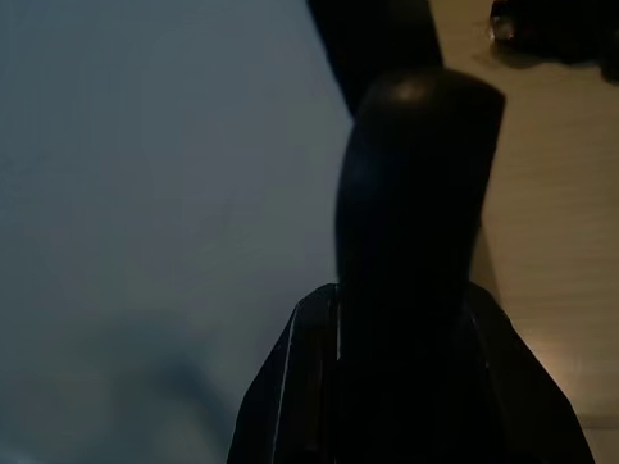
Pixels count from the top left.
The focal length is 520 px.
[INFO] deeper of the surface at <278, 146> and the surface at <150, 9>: the surface at <278, 146>
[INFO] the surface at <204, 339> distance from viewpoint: 484 mm
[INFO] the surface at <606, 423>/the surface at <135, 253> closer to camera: the surface at <135, 253>
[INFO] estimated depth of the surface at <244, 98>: 294 mm
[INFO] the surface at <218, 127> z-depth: 314 mm
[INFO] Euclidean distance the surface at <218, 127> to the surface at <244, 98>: 29 mm
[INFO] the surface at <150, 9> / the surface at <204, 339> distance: 304 mm
